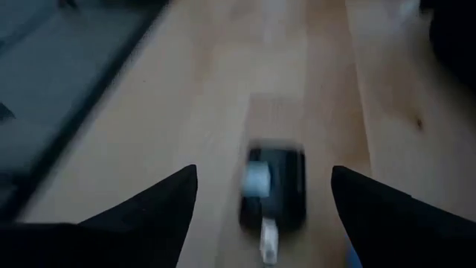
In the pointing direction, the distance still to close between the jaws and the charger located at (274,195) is 0.009 m.
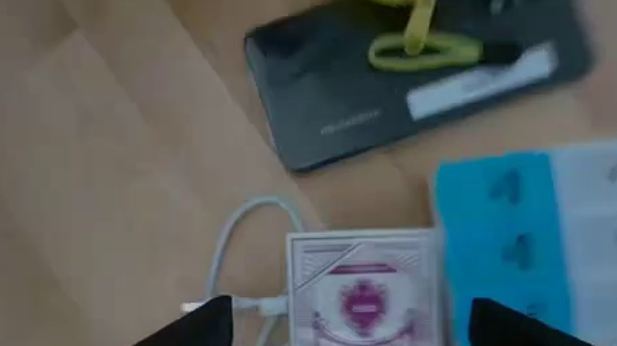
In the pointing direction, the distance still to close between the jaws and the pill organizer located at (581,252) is 0.092 m.
